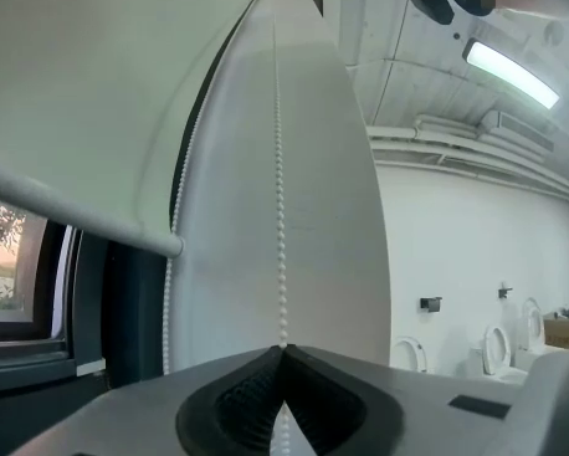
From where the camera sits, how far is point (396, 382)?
53 millimetres

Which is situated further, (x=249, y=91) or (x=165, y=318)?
(x=249, y=91)

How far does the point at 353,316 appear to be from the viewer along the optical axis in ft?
0.472

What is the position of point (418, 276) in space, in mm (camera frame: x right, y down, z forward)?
(1284, 425, 1540)

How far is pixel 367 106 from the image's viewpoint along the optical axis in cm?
164.8

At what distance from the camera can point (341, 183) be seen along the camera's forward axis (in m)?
0.185

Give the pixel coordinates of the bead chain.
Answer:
[280,178]

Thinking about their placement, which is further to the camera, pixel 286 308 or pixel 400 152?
pixel 400 152

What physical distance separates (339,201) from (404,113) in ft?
7.296

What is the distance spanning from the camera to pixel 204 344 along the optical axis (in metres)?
0.153

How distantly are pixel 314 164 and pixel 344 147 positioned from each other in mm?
41

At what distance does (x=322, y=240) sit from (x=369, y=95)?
2.010 m

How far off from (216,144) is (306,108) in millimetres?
123

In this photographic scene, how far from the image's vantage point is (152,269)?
158mm

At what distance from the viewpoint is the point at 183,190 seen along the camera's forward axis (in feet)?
0.693

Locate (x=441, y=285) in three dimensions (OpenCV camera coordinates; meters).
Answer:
(1.544, 0.503, 1.469)

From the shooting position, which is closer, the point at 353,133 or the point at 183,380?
the point at 183,380

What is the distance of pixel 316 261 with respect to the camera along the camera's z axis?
164mm
